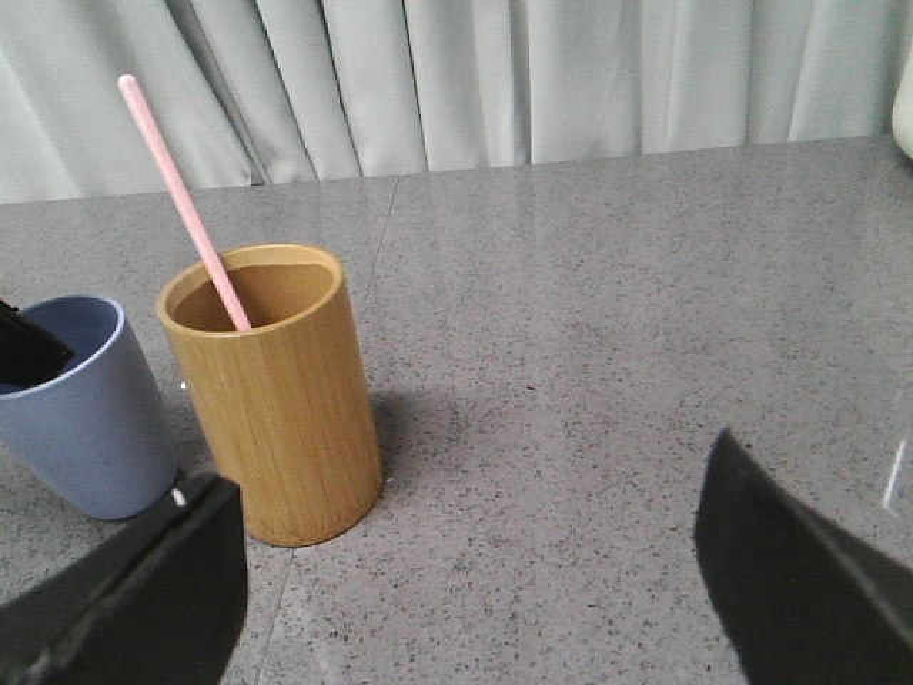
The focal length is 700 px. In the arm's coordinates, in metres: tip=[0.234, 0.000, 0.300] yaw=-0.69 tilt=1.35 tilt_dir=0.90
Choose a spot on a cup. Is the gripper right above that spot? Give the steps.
Cup: at (277, 388)
Going straight down, the gripper lands: below the picture
Gap right in the picture ≈ -0.090 m
Gap up in the picture ≈ 0.156 m
Picture right, in the arm's axes = (cos(yaw), sin(yaw)) = (cos(-0.69), sin(-0.69)) = (0.771, -0.637)
Picture up, in the arm's axes = (-sin(yaw), cos(yaw)) = (0.637, 0.771)
Move = gap right × picture right + gap up × picture up = -0.090 × (0.771, -0.637) + 0.156 × (0.637, 0.771) = (0.030, 0.178) m
New position = tip + move = (0.234, 0.000) + (0.030, 0.178) = (0.264, 0.178) m
Distance to move = √(0.030² + 0.178²) = 0.181 m
Lined up (within 0.02 m)? 0.181 ≥ 0.02, so no
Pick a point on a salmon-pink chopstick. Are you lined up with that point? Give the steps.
Salmon-pink chopstick: at (129, 84)
Going straight down, the gripper lands: below the picture
Gap right in the picture ≈ -0.141 m
Gap up in the picture ≈ 0.239 m
Picture right, in the arm's axes = (cos(yaw), sin(yaw)) = (cos(-0.69), sin(-0.69)) = (0.771, -0.637)
Picture up, in the arm's axes = (-sin(yaw), cos(yaw)) = (0.637, 0.771)
Move = gap right × picture right + gap up × picture up = -0.141 × (0.771, -0.637) + 0.239 × (0.637, 0.771) = (0.044, 0.274) m
New position = tip + move = (0.234, 0.000) + (0.044, 0.274) = (0.278, 0.274) m
Distance to move = √(0.044² + 0.274²) = 0.278 m
Lined up (within 0.02 m)? 0.278 ≥ 0.02, so no
